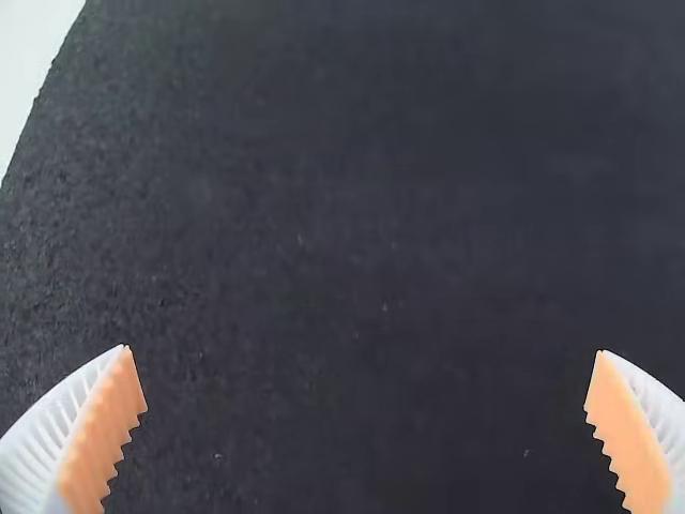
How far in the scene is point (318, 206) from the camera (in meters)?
0.265

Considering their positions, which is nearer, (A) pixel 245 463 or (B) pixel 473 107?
(A) pixel 245 463

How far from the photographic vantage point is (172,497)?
19.3 cm

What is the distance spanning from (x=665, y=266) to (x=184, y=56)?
29.2 cm

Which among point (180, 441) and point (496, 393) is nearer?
point (180, 441)

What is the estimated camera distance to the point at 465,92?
1.030ft

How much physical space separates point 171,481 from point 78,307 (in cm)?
8.7

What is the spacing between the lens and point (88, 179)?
262 mm

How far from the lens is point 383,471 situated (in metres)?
0.207

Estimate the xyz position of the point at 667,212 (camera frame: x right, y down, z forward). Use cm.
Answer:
(16.4, -3.0, 28.5)

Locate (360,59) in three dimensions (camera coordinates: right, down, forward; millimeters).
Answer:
(-5, -119, 321)

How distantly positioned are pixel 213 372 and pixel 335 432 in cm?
5.3

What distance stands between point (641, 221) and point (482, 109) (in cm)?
10.6

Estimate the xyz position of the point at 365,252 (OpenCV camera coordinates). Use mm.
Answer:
(-2, -7, 254)

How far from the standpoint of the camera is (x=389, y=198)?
0.270m

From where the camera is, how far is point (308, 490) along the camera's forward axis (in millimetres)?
200

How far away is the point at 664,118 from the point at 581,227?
130 millimetres

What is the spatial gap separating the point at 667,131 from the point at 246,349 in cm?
28.2

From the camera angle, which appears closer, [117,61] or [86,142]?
[86,142]

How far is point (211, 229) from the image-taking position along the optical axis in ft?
0.832

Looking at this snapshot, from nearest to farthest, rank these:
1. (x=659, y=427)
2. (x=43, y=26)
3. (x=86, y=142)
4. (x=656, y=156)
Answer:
(x=659, y=427)
(x=86, y=142)
(x=656, y=156)
(x=43, y=26)

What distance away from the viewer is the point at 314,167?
0.905ft

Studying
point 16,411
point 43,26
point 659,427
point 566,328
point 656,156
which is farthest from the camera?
point 43,26
